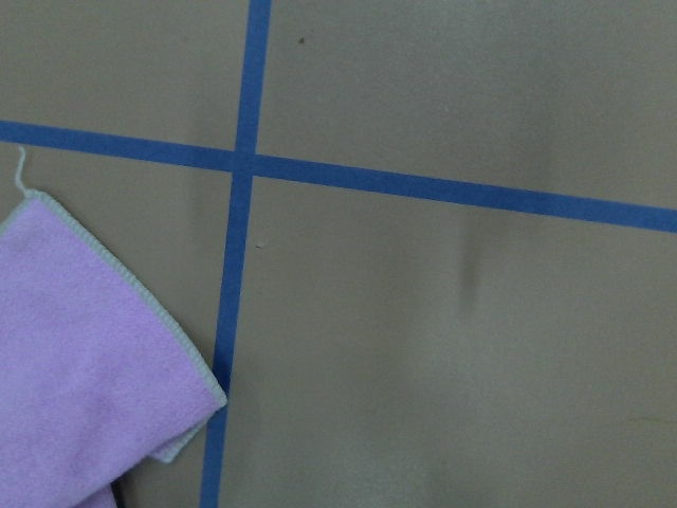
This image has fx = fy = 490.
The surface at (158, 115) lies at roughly 9.2 inches from the camera.
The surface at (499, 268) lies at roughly 8.9 inches from the camera.
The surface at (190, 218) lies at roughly 9.4 inches from the camera.
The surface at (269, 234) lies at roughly 9.3 inches from the camera.
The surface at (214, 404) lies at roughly 9.4 inches from the camera.
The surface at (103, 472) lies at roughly 8.8 inches from the camera.
